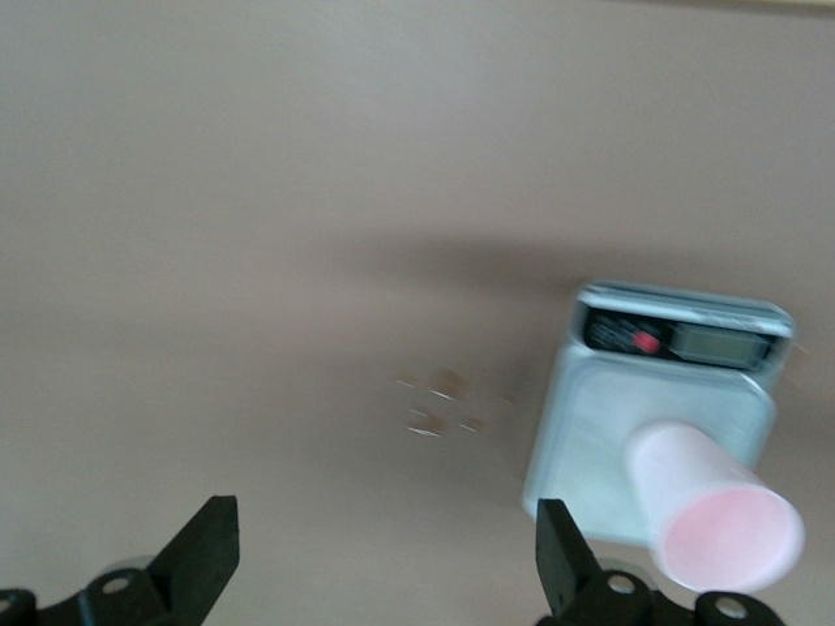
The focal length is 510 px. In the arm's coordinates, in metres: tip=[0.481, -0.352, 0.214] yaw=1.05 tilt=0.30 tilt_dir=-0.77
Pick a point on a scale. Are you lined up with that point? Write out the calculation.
Scale: pixel (650, 355)
Where the gripper would land: (429, 292)
Error right in the image ≈ 0.154 m
Error up in the image ≈ -0.037 m
Image right, in the arm's axes = (cos(yaw), sin(yaw)) = (cos(1.05), sin(1.05)) = (0.498, 0.867)
Image up, in the arm's axes = (-sin(yaw), cos(yaw)) = (-0.867, 0.498)
Move = error right × image right + error up × image up = 0.154 × (0.498, 0.867) + (-0.037) × (-0.867, 0.498) = (0.109, 0.115) m
Target = tip + move = (0.481, -0.352) + (0.109, 0.115) = (0.590, -0.237) m
Distance to move = √(0.109² + 0.115²) = 0.158 m
Lined up (within 0.02 m)? 0.158 ≥ 0.02, so no
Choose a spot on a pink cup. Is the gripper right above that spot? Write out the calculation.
Pink cup: pixel (723, 534)
Where the gripper would land: (429, 292)
Error right in the image ≈ 0.173 m
Error up in the image ≈ -0.104 m
Image right, in the arm's axes = (cos(yaw), sin(yaw)) = (cos(1.05), sin(1.05)) = (0.498, 0.867)
Image up, in the arm's axes = (-sin(yaw), cos(yaw)) = (-0.867, 0.498)
Move = error right × image right + error up × image up = 0.173 × (0.498, 0.867) + (-0.104) × (-0.867, 0.498) = (0.176, 0.098) m
Target = tip + move = (0.481, -0.352) + (0.176, 0.098) = (0.657, -0.254) m
Distance to move = √(0.176² + 0.098²) = 0.201 m
Lined up (within 0.02 m)? 0.201 ≥ 0.02, so no
